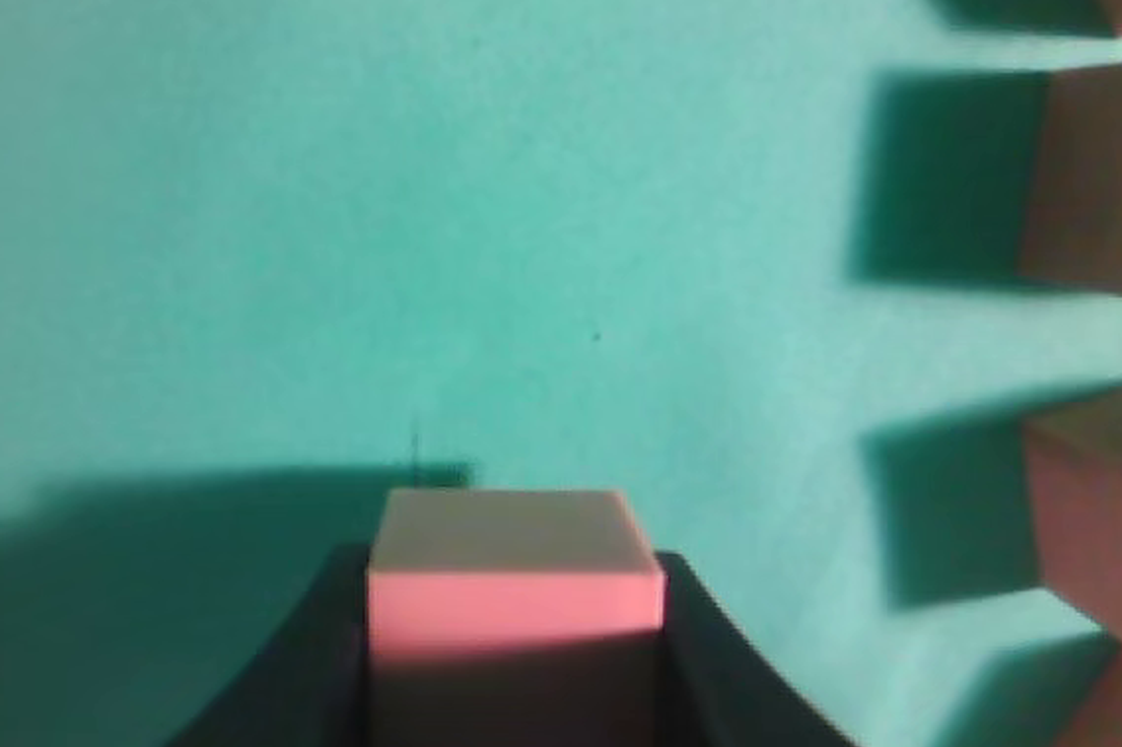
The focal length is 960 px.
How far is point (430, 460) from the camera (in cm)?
14.3
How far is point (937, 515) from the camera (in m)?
0.155
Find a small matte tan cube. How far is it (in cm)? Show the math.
Position in the image: (515, 602)
Edges: (371, 665), (653, 665)
Size in pixels = 653 − 371 = 282 px
Actual size ≈ 2.8 cm
Depth = focal length × actual size / size in pixels = 960 × 2.8 / 282 = 9.5 cm
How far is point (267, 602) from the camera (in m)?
0.144
